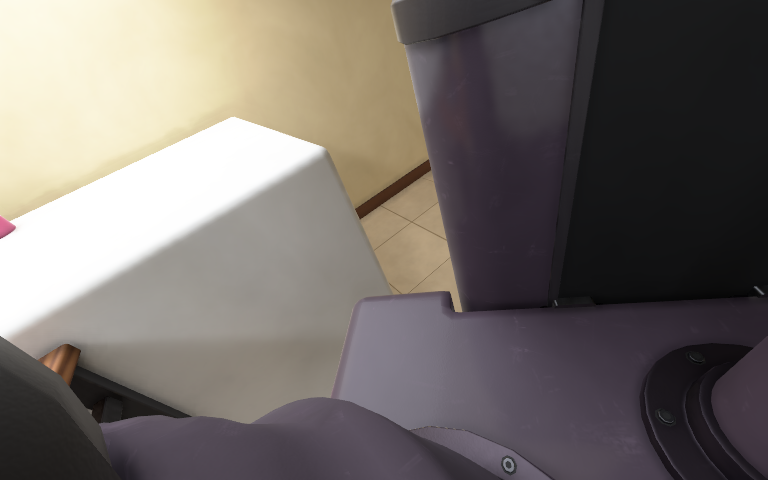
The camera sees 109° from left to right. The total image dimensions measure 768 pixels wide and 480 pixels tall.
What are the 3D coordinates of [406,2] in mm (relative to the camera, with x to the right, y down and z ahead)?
(8, -90, 104)

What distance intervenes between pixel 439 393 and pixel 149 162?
1.17 metres

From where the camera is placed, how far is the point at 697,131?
4.34 inches

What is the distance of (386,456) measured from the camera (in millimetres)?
59

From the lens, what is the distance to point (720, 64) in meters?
0.10

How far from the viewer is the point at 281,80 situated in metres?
1.28

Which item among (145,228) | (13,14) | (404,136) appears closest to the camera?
(145,228)

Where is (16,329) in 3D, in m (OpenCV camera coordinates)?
(-0.474, 0.115, 0.355)

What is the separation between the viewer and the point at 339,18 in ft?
4.32

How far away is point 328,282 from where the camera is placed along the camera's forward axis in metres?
0.62

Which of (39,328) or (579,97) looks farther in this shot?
(39,328)

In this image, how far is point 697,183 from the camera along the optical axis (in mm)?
124

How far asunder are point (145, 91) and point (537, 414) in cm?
147.8

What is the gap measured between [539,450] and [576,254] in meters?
0.11

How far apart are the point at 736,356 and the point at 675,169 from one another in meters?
0.10

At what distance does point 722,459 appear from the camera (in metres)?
0.11

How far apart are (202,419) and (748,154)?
213 millimetres

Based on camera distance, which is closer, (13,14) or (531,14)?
(531,14)

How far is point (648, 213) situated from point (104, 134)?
4.959ft

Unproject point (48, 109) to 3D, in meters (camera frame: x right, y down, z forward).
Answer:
(-1.126, -0.438, 0.923)

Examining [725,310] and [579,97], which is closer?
[579,97]

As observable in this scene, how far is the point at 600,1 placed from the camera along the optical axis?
0.09 metres

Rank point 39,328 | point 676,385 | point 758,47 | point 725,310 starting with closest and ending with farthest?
1. point 758,47
2. point 676,385
3. point 725,310
4. point 39,328
